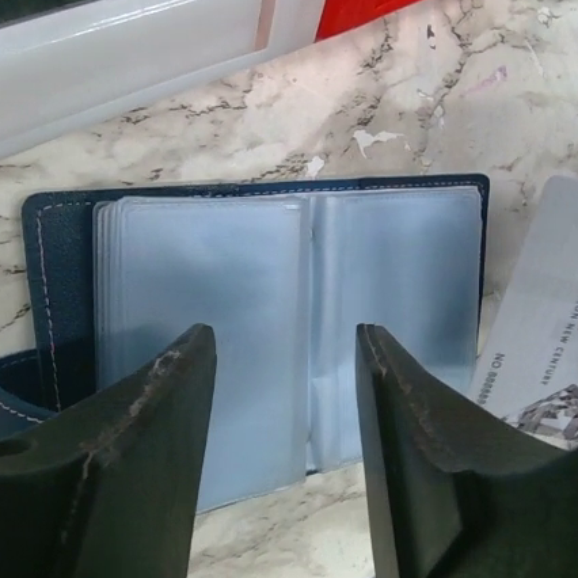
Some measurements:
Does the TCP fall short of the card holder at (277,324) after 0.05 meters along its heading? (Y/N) N.
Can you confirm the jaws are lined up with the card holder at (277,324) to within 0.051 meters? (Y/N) Y.
